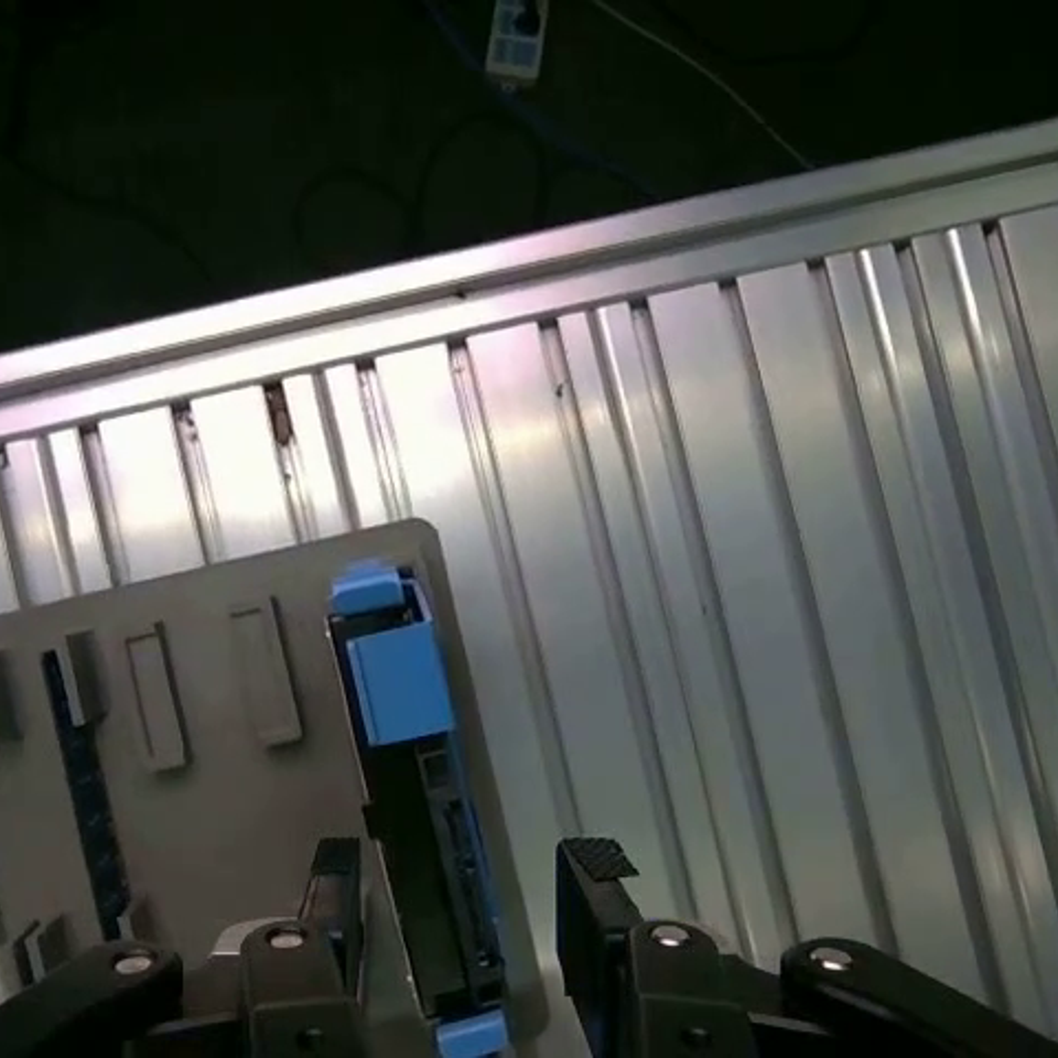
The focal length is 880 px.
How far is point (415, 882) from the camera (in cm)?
20.9
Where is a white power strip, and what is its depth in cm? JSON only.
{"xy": [512, 54], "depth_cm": 119.9}
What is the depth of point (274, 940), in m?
0.113
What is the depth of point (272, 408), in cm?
37.3
